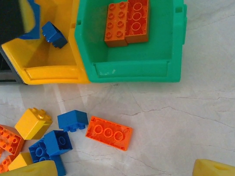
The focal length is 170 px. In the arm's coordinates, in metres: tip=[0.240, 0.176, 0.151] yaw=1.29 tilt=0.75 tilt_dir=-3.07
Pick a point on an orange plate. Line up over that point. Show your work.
Orange plate: at (108, 133)
Where the gripper would land: (156, 155)
Gap right in the image ≈ -0.065 m
Gap up in the image ≈ 0.029 m
Image right, in the arm's axes = (cos(yaw), sin(yaw)) = (cos(1.29), sin(1.29)) = (0.277, 0.961)
Image up, in the arm's axes = (-sin(yaw), cos(yaw)) = (-0.961, 0.277)
Move = gap right × image right + gap up × image up = -0.065 × (0.277, 0.961) + 0.029 × (-0.961, 0.277) = (-0.046, -0.054) m
Goal = tip + move = (0.240, 0.176) + (-0.046, -0.054) = (0.194, 0.122) m
Distance to move = √((-0.046)² + (-0.054)²) = 0.071 m
Lined up before moving (within 0.02 m)? 0.071 ≥ 0.02, so no
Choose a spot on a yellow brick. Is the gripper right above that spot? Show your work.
Yellow brick: at (33, 123)
Where the gripper would land: (156, 155)
Gap right in the image ≈ -0.180 m
Gap up in the image ≈ 0.046 m
Image right, in the arm's axes = (cos(yaw), sin(yaw)) = (cos(1.29), sin(1.29)) = (0.277, 0.961)
Image up, in the arm's axes = (-sin(yaw), cos(yaw)) = (-0.961, 0.277)
Move = gap right × image right + gap up × image up = -0.180 × (0.277, 0.961) + 0.046 × (-0.961, 0.277) = (-0.094, -0.160) m
Goal = tip + move = (0.240, 0.176) + (-0.094, -0.160) = (0.146, 0.016) m
Distance to move = √((-0.094)² + (-0.160)²) = 0.186 m
Lined up (within 0.02 m)? 0.186 ≥ 0.02, so no
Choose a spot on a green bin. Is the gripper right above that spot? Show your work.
Green bin: at (132, 71)
Where the gripper would land: (156, 155)
Gap right in the image ≈ -0.019 m
Gap up in the image ≈ 0.102 m
Image right, in the arm's axes = (cos(yaw), sin(yaw)) = (cos(1.29), sin(1.29)) = (0.277, 0.961)
Image up, in the arm's axes = (-sin(yaw), cos(yaw)) = (-0.961, 0.277)
Move = gap right × image right + gap up × image up = -0.019 × (0.277, 0.961) + 0.102 × (-0.961, 0.277) = (-0.103, 0.010) m
Goal = tip + move = (0.240, 0.176) + (-0.103, 0.010) = (0.137, 0.186) m
Distance to move = √((-0.103)² + 0.010²) = 0.103 m
Lined up (within 0.02 m)? 0.103 ≥ 0.02, so no
